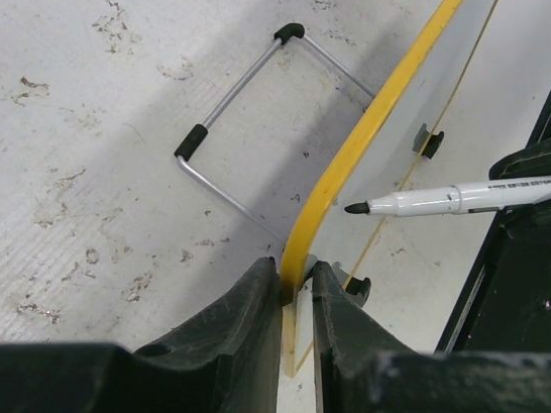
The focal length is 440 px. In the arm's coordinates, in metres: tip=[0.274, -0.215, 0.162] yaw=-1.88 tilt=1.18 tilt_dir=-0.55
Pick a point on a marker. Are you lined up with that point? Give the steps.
Marker: pixel (470, 198)
Where the gripper would land, going straight down: (184, 293)
Gap right in the picture: about 0.037 m
Gap up in the picture: about 0.019 m
Picture right, in the arm's axes = (cos(yaw), sin(yaw)) = (cos(-1.88), sin(-1.88)) = (-0.304, -0.953)
Picture up, in the arm's axes = (-sin(yaw), cos(yaw)) = (0.953, -0.304)
Move = gap right * picture right + gap up * picture up = 0.037 * (-0.304, -0.953) + 0.019 * (0.953, -0.304) = (0.007, -0.041) m
New position = tip + move = (0.274, -0.215) + (0.007, -0.041) = (0.281, -0.256) m
Length of the move = sqrt(0.007^2 + (-0.041)^2) = 0.042 m
Lined up (within 0.02 m)? 0.042 >= 0.02, so no
